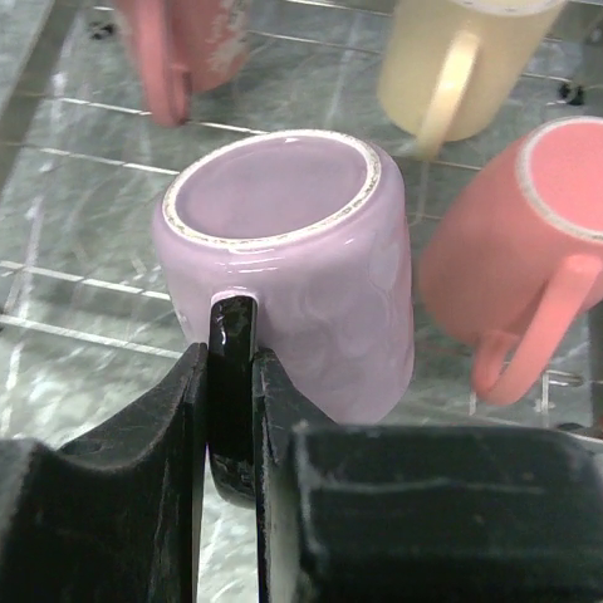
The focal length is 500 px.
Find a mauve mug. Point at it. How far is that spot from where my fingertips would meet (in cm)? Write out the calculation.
Where the fingertips would meet: pixel (244, 353), depth: about 14.9 cm
Mauve mug: pixel (288, 220), depth: about 17.0 cm
Ahead = object depth - fingertip depth = 17.0 - 14.9 = 2.1 cm
Right of the fingertips: about 1.5 cm
Down from the fingertips: about -4.3 cm
Total distance = sqrt(ahead^2 + right^2 + down^2) = sqrt(2.1^2 + 1.5^2 + (-4.3)^2) = 5.0 cm
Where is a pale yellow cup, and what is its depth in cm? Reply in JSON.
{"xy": [459, 55], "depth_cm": 23.6}
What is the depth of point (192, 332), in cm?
16.8
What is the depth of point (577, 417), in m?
0.301
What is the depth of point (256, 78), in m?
0.392
